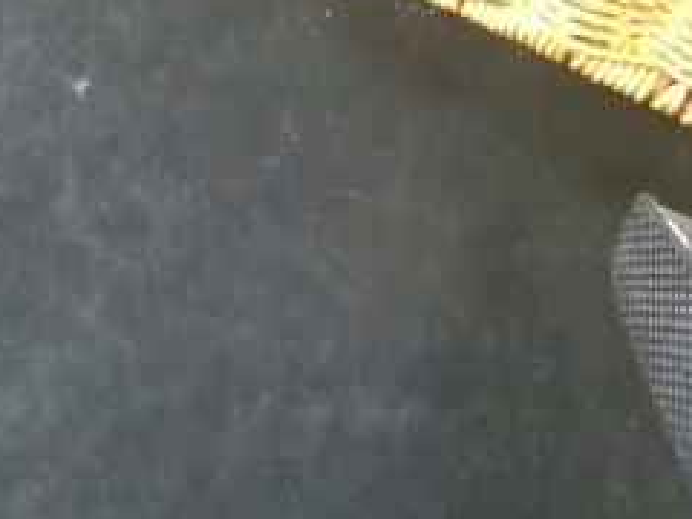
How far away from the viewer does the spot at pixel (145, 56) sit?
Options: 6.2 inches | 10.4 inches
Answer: 10.4 inches
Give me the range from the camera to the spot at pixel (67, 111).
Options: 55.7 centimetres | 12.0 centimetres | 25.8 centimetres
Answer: 25.8 centimetres
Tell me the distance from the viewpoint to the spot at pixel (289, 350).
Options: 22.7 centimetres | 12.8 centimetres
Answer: 22.7 centimetres
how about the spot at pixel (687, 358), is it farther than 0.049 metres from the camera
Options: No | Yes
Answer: Yes
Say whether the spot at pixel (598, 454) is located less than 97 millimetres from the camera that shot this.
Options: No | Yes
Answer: No
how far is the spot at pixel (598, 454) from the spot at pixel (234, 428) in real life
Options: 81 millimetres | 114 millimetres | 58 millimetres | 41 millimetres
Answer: 81 millimetres
